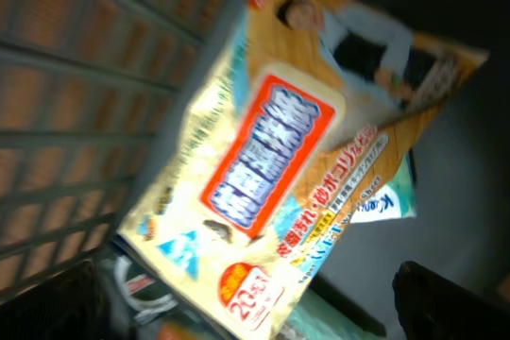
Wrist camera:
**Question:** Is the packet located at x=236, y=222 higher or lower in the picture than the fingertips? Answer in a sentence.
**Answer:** The packet located at x=236, y=222 is higher in the picture.

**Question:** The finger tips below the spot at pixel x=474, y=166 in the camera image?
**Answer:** Yes.

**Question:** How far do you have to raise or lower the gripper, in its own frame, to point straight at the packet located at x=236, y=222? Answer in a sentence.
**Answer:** For the arm to point straight at the packet located at x=236, y=222, its up/down shift in the gripper's own frame is 3.1 cm down.

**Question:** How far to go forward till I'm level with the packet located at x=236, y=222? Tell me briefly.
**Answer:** 7.3 cm from the fingertips.

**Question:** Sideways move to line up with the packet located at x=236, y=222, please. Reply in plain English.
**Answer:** 0.3 cm left to line up with the packet located at x=236, y=222.

